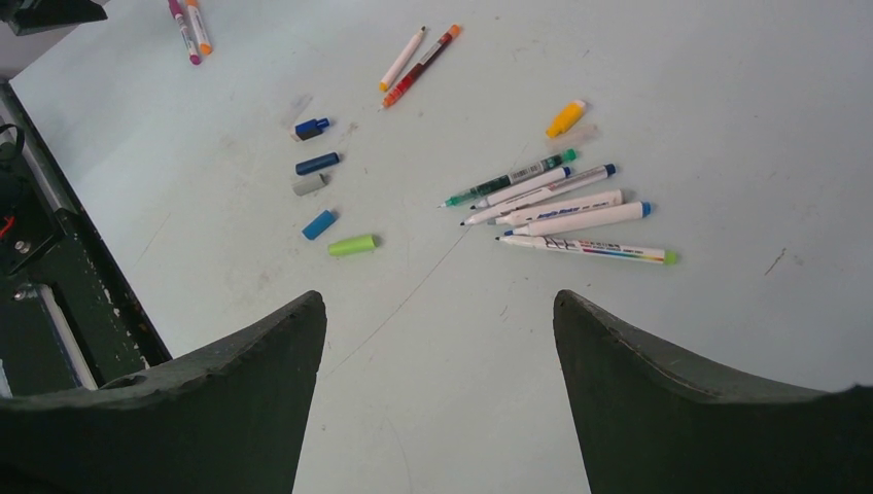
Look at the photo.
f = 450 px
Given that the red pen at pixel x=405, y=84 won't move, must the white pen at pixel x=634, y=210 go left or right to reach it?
left
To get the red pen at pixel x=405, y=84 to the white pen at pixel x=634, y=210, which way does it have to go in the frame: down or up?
down
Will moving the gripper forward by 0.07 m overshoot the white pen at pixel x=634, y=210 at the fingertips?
No.
